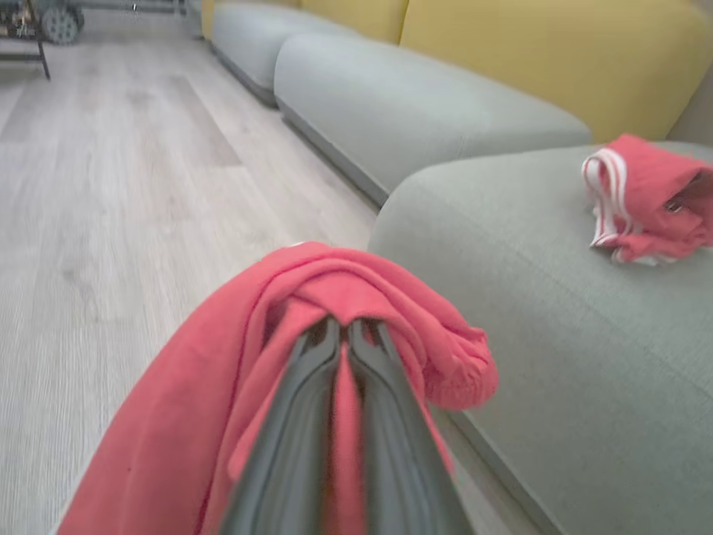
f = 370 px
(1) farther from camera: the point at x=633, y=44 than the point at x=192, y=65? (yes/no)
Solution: No.
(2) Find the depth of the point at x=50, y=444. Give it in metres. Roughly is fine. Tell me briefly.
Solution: 0.50 m or so.
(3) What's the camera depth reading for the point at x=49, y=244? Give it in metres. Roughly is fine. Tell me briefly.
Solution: Approximately 0.80 m.
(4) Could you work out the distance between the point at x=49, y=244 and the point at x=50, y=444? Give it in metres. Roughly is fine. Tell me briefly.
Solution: Around 0.51 m.
